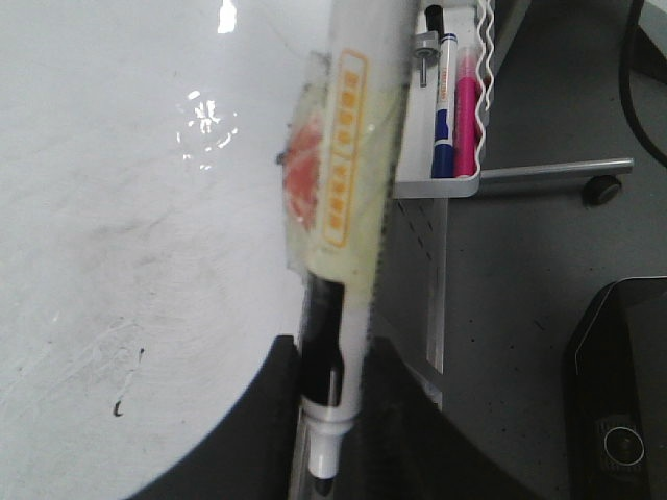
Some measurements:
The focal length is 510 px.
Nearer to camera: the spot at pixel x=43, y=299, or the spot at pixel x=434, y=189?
spot at pixel x=43, y=299
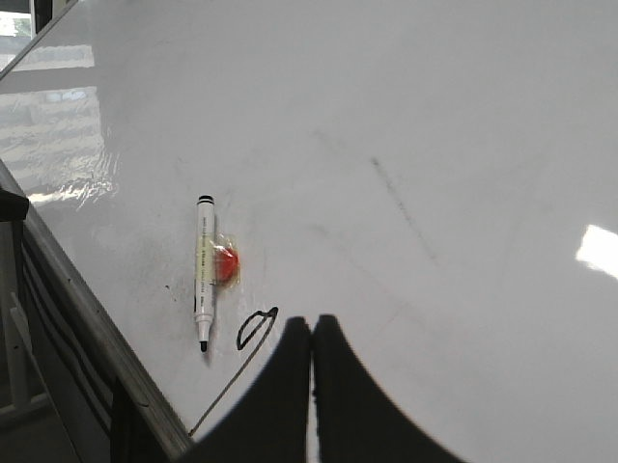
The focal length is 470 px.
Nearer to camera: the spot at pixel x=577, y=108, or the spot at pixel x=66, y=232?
spot at pixel x=577, y=108
